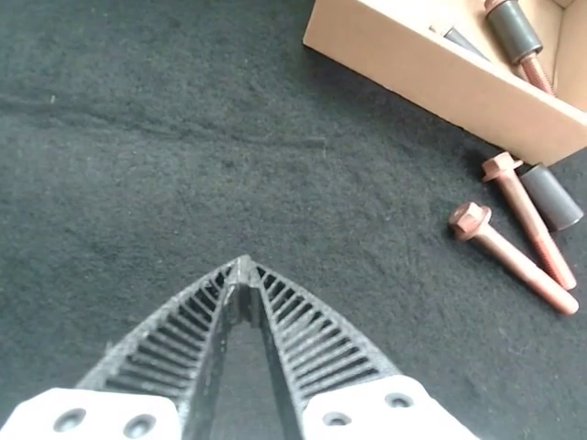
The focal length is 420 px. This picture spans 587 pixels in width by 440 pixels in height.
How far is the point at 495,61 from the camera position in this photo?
0.23 m

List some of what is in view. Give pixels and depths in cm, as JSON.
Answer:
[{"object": "loose bolt", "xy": [514, 259], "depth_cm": 19.2}]

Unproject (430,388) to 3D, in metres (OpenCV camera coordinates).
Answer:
(0.058, 0.069, 0.167)

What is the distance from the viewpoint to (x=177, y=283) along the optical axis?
154 mm

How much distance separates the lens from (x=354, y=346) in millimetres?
91

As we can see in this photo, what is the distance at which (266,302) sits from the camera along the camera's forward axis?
4.18 inches

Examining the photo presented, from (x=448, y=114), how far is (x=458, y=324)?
0.327 ft

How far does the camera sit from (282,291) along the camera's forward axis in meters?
0.11

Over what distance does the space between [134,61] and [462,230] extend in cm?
16.4

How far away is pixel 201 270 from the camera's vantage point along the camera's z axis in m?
0.16

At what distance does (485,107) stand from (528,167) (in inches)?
1.73

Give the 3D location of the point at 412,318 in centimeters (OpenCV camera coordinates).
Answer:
(5.3, 4.4, 17.5)

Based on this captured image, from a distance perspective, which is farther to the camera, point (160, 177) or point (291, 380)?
point (160, 177)

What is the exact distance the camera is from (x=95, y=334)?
0.14m

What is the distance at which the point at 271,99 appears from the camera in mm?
195

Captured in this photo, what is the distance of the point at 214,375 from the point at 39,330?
0.08m

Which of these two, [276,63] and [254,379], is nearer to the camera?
[254,379]

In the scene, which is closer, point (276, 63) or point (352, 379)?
point (352, 379)
